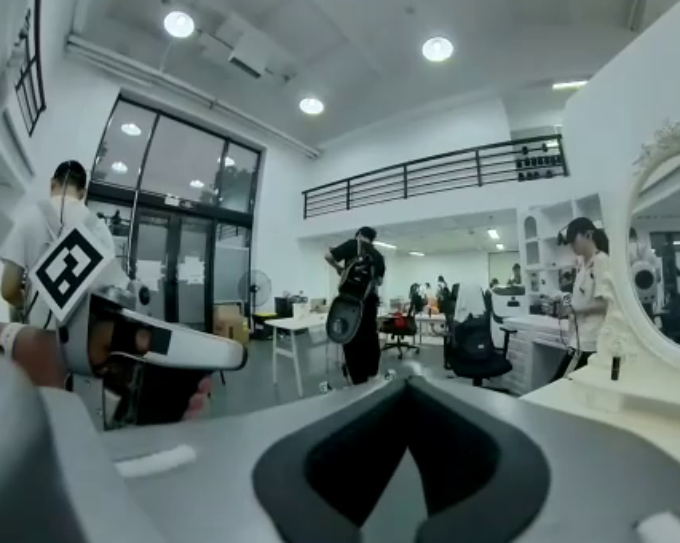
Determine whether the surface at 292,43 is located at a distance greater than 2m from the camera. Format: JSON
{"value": true}

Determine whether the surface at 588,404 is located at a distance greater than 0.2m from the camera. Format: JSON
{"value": true}

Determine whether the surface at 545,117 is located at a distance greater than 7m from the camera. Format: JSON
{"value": false}

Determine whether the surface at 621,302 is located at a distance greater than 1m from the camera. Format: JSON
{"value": false}

